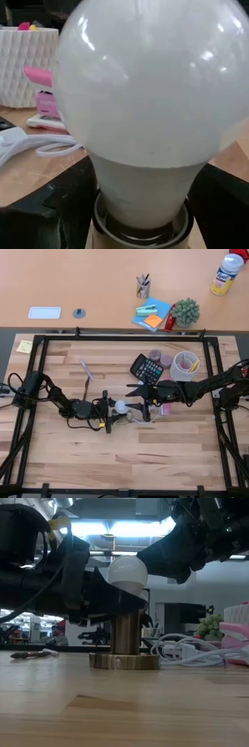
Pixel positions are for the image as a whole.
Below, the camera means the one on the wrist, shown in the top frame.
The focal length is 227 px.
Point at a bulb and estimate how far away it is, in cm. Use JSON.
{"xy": [157, 88], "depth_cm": 4.7}
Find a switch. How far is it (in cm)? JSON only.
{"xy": [0, 148], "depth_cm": 21.0}
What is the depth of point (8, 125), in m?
0.28
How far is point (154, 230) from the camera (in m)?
0.08
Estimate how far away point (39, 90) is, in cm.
29.6
